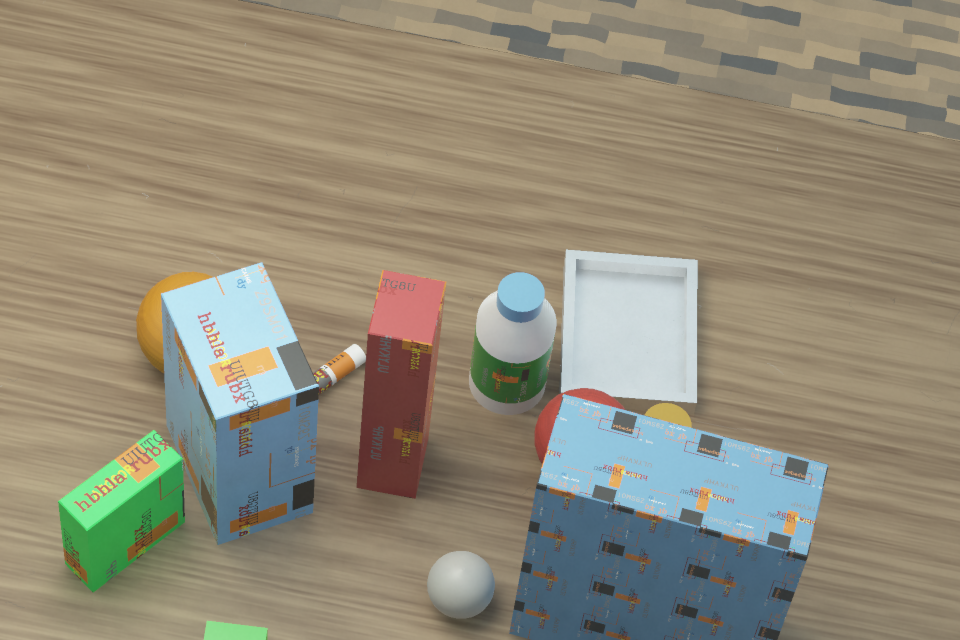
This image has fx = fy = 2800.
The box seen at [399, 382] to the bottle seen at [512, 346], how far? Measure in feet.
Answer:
0.4 ft
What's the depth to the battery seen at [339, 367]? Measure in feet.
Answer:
6.1 ft
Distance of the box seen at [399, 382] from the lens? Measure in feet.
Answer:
5.6 ft
